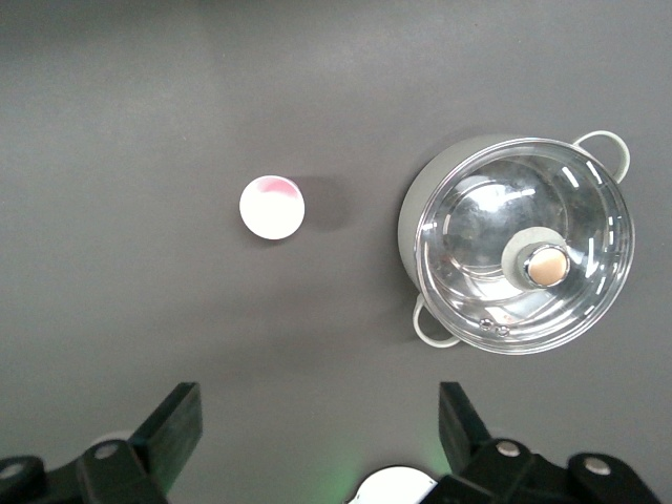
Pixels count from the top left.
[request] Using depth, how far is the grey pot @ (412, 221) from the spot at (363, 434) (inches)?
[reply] 15.3
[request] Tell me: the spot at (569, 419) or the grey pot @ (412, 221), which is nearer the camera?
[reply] grey pot @ (412, 221)
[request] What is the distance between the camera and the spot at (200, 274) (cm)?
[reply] 59.6
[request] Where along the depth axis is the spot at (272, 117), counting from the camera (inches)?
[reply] 21.3
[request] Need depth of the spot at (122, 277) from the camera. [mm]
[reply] 596
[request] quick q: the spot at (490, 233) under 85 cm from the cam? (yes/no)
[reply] yes
